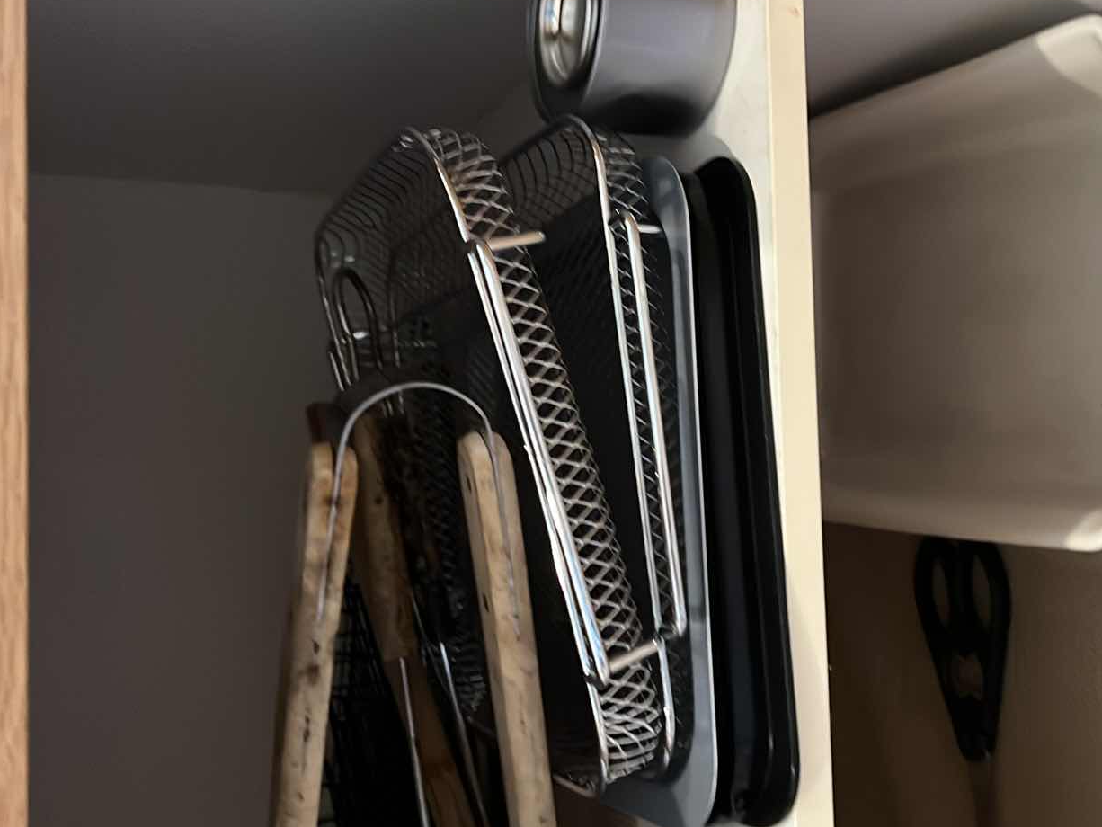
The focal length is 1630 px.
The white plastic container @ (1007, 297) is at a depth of 69.5 centimeters.
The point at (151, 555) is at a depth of 82.0 centimeters.
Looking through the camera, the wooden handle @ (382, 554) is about 58.8 centimeters away.
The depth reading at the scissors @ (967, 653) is 74.6 centimeters.
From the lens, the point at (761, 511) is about 52.1 centimeters away.
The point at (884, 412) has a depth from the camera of 76.0 centimeters.
